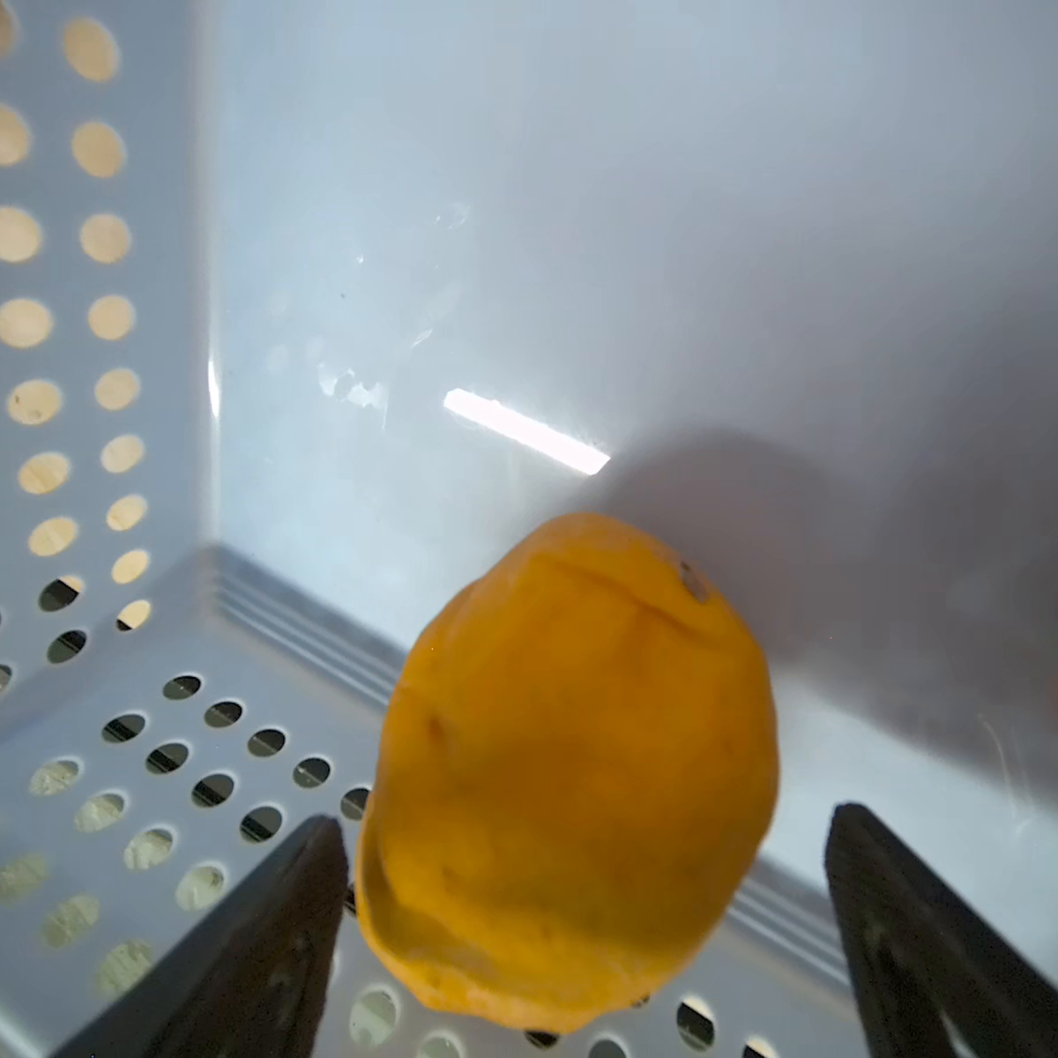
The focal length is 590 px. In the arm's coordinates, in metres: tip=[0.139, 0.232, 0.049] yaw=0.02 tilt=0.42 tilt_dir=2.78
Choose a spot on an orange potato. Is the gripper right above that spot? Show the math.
Orange potato: pixel (565, 777)
Going straight down, the gripper lands at: (590, 847)
Error right in the picture: about 0.001 m
Error up in the picture: about 0.021 m
Picture right, in the arm's axes = (cos(yaw), sin(yaw)) = (cos(0.02), sin(0.02)) = (1.000, 0.020)
Picture up, in the arm's axes = (-sin(yaw), cos(yaw)) = (-0.020, 1.000)
Move = error right * picture right + error up * picture up = 0.001 * (1.000, 0.020) + 0.021 * (-0.020, 1.000) = (0.001, 0.021) m
Target = tip + move = (0.139, 0.232) + (0.001, 0.021) = (0.140, 0.253) m
Length of the move = sqrt(0.001^2 + 0.021^2) = 0.021 m
Lined up (within 0.02 m)? 0.021 >= 0.02, so no
